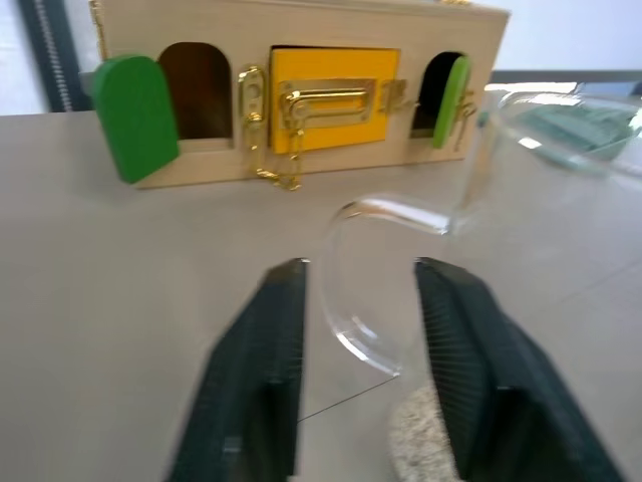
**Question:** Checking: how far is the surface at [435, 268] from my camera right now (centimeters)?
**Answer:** 8.7

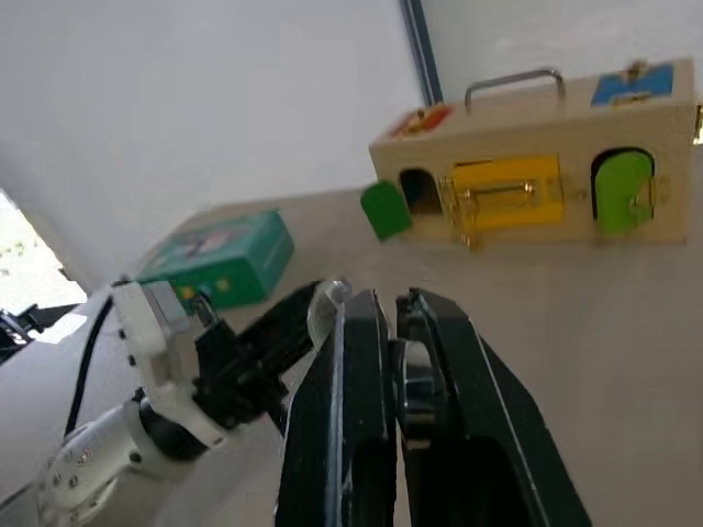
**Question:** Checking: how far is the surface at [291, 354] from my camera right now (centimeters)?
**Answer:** 26.9

